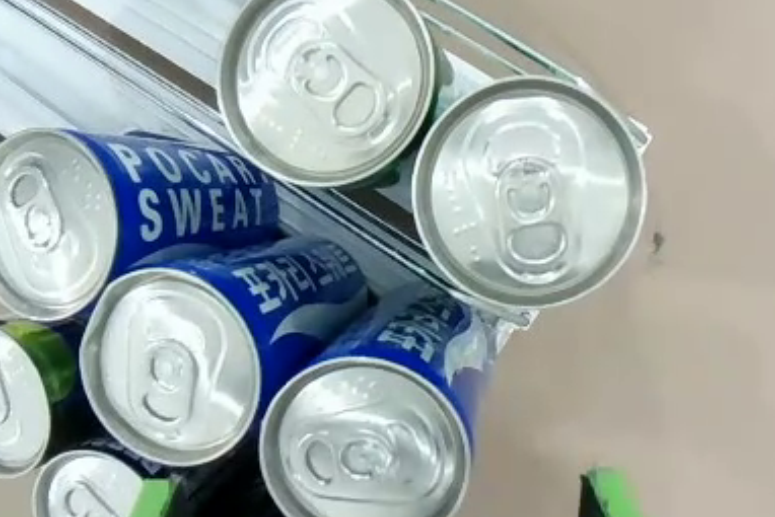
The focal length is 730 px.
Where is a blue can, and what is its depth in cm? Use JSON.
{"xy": [368, 436], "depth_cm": 17.1}
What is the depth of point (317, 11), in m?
0.164
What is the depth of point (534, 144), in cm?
15.8
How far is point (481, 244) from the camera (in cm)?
16.2
